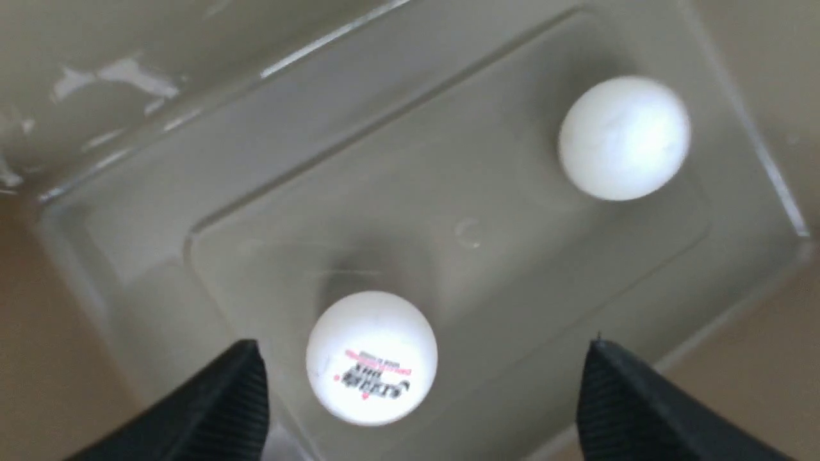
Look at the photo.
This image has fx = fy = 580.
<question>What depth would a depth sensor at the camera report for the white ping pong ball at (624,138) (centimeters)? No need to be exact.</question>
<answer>Approximately 18 cm</answer>
